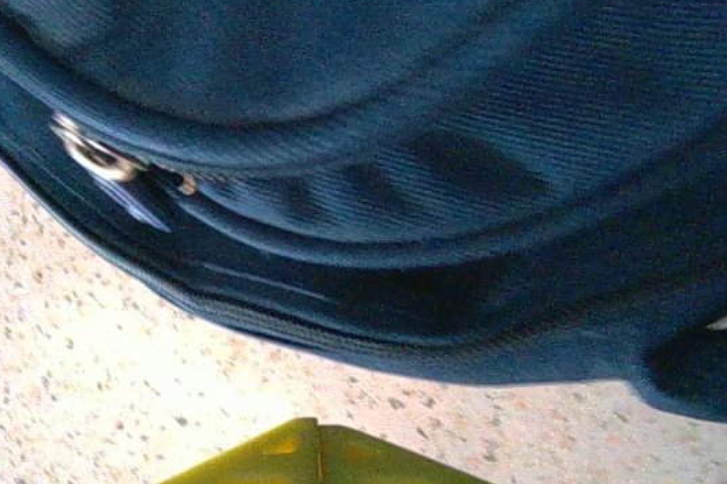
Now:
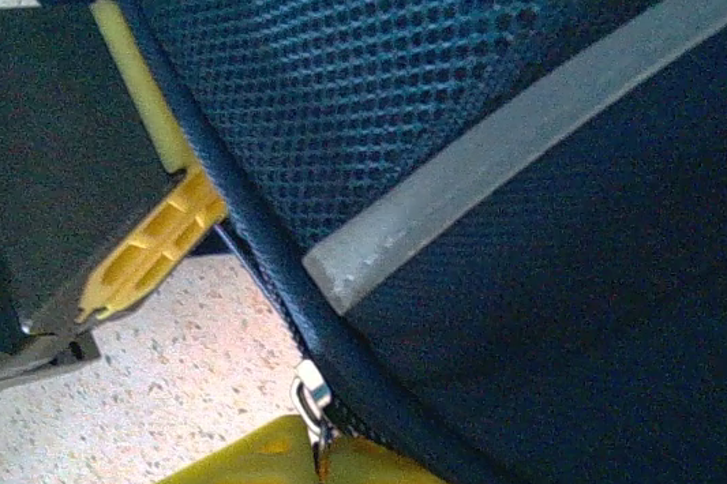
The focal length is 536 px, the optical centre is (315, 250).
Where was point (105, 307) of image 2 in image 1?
out of view
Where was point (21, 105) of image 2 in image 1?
out of view
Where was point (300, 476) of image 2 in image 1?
on the gripper
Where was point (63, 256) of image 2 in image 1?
out of view
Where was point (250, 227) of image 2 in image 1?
moved
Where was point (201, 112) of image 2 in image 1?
moved
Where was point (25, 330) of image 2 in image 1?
out of view
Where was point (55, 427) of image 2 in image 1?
out of view
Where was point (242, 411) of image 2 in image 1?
out of view
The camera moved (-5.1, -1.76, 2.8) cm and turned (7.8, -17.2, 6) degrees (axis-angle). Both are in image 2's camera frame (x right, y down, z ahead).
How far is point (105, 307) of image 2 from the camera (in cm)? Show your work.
In image 1: out of view, so can't triangulate
Estimated depth ~ 10.7 cm
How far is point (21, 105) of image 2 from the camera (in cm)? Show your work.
In image 1: out of view, so can't triangulate
Estimated depth ~ 8.8 cm
